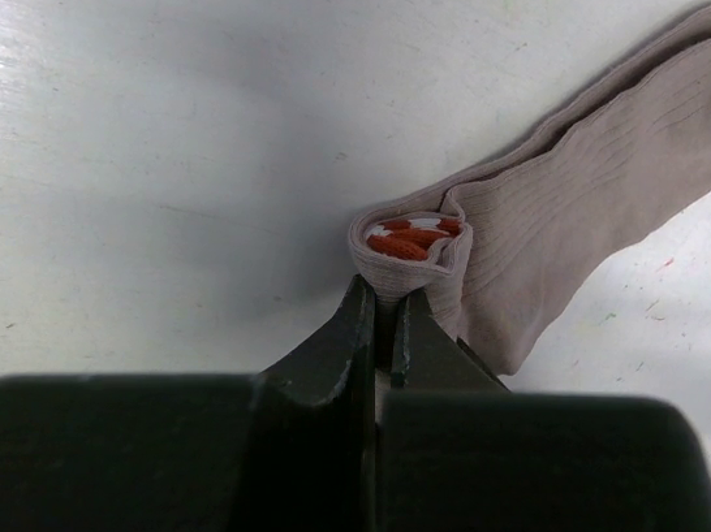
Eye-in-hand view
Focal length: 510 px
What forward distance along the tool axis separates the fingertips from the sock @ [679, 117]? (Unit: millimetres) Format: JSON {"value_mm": 72}
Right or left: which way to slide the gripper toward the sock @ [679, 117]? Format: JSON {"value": "right"}
